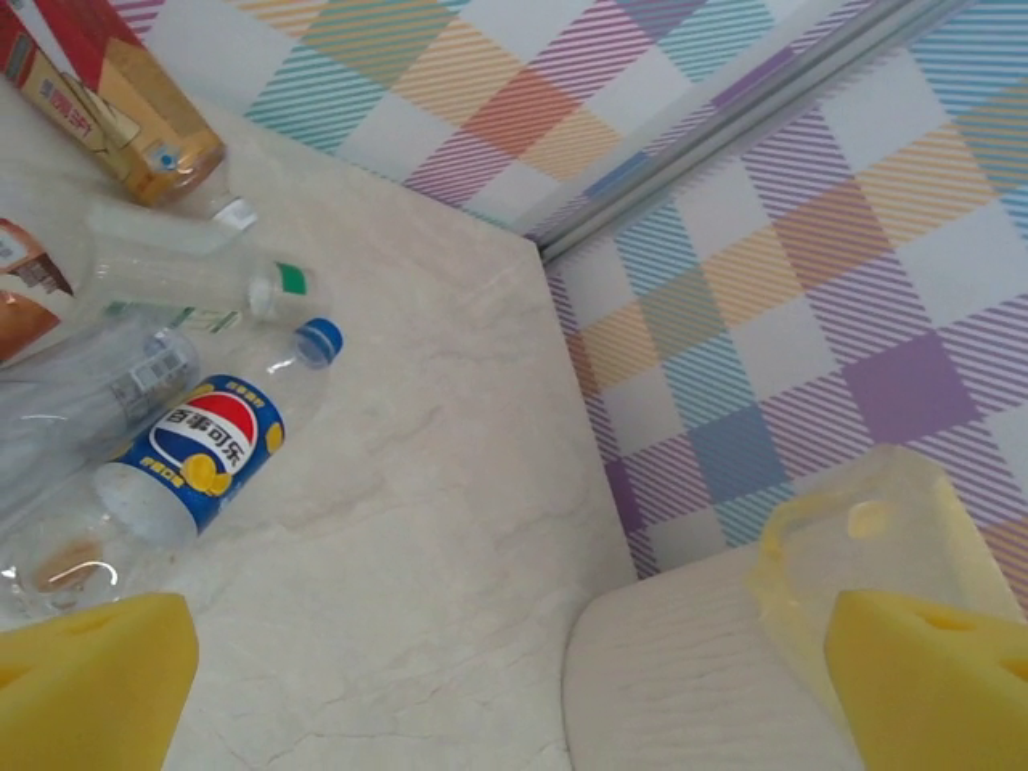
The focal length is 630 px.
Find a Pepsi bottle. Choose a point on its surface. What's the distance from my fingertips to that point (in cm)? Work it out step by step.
Where the fingertips would meet: at (510, 626), depth ≈ 9.3 cm
Pepsi bottle: at (101, 542), depth ≈ 31.3 cm
Ahead = object depth - fingertip depth = 31.3 - 9.3 = 22.0 cm
Right of the fingertips ≈ -20.3 cm
Down from the fingertips ≈ 4.2 cm
Straight-line distance = √(ahead² + right² + down²) = √(22.0² + (-20.3)² + 4.2²) = 30.2 cm
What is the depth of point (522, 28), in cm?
51.9
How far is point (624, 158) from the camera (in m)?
0.73
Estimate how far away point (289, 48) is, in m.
0.48
